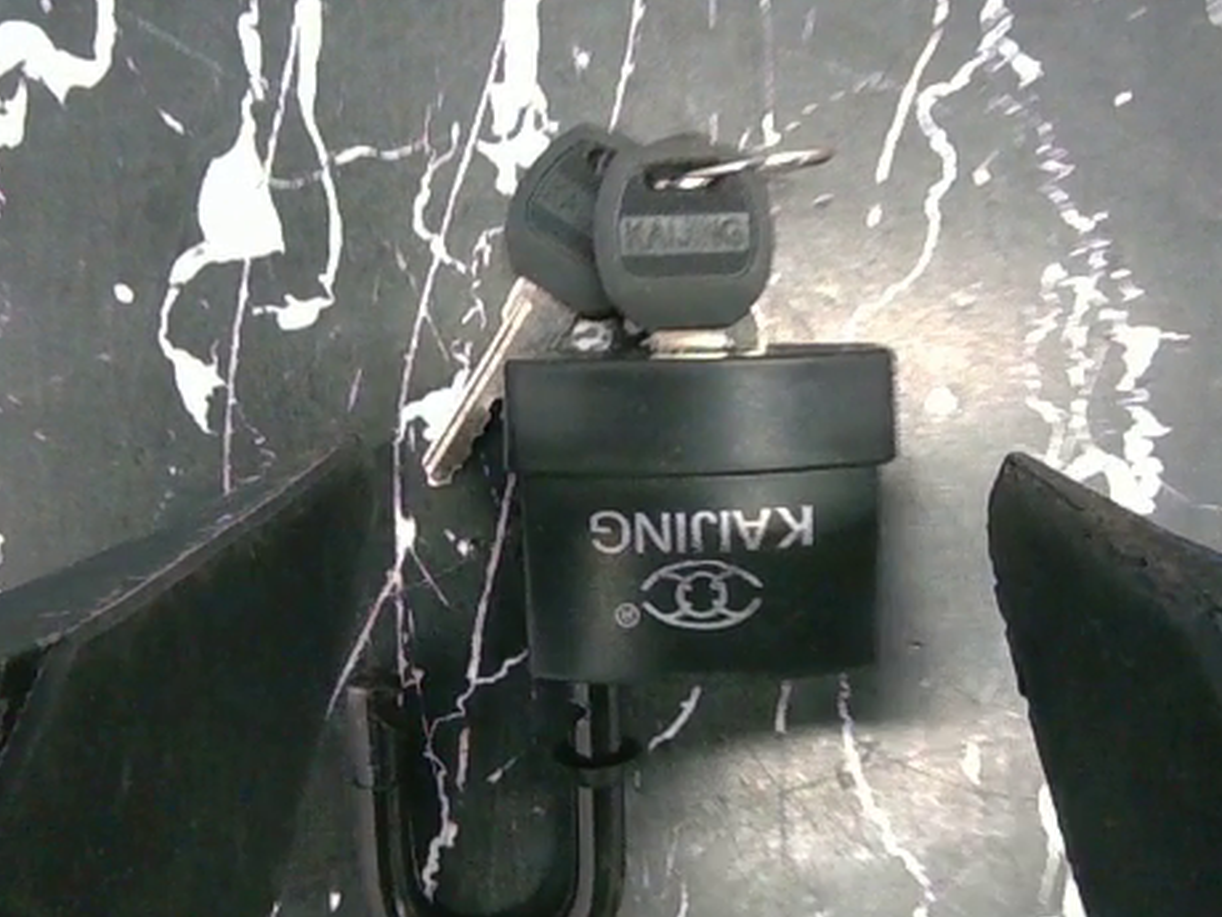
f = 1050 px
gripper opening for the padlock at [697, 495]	5.1 centimeters.
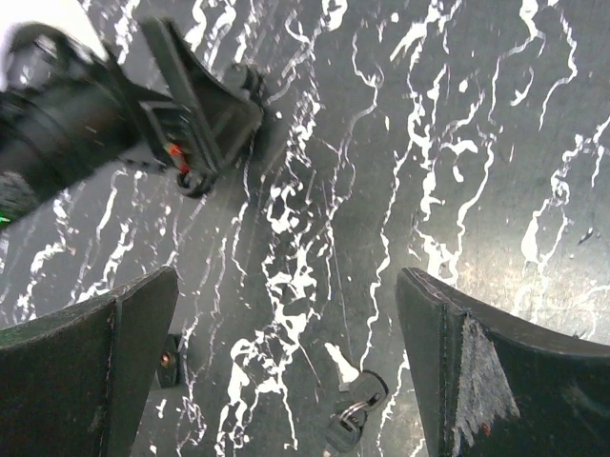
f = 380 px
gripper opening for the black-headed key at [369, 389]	2.2 centimeters.
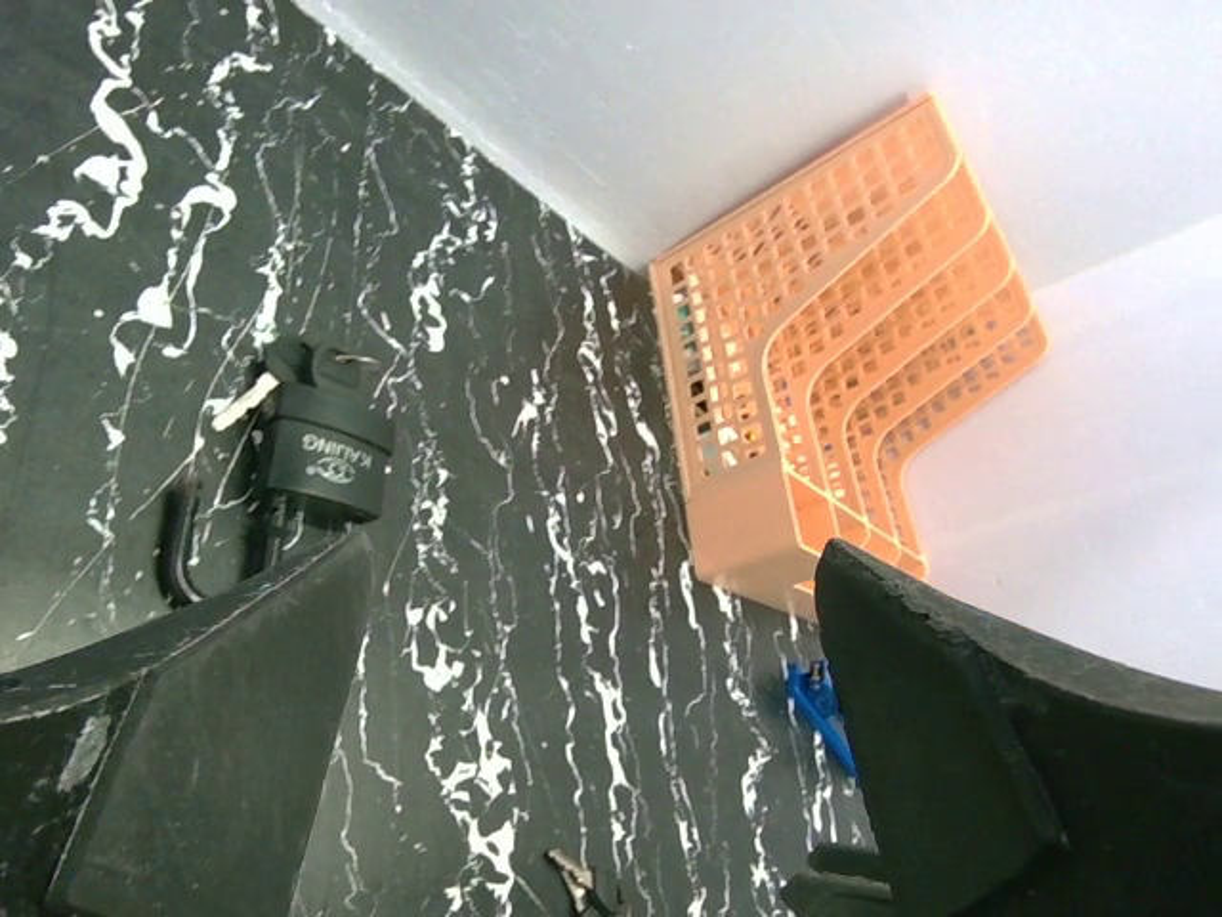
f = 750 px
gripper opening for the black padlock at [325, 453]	5.3 centimeters.
